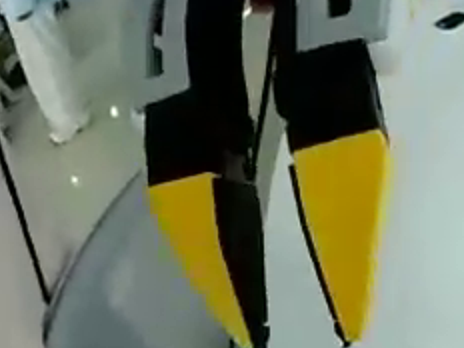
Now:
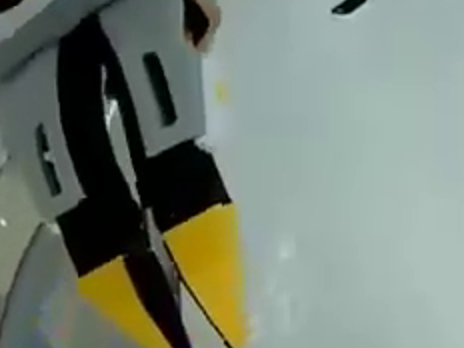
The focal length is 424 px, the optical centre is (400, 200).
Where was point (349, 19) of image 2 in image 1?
[450, 34]
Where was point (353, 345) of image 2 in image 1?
out of view
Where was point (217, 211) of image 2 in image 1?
moved
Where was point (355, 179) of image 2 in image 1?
[443, 193]
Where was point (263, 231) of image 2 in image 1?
hidden
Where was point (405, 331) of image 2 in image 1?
out of view
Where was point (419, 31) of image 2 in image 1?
out of view
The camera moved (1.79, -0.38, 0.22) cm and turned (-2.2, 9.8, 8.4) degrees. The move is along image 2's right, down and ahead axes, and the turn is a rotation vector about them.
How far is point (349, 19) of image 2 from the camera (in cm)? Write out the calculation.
In image 1: (450, 34)
Lens distortion: too large to triangulate
Estimated depth ≈ 86.0 cm
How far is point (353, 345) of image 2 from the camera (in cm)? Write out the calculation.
In image 1: out of view, so can't triangulate
Estimated depth ≈ 40.6 cm
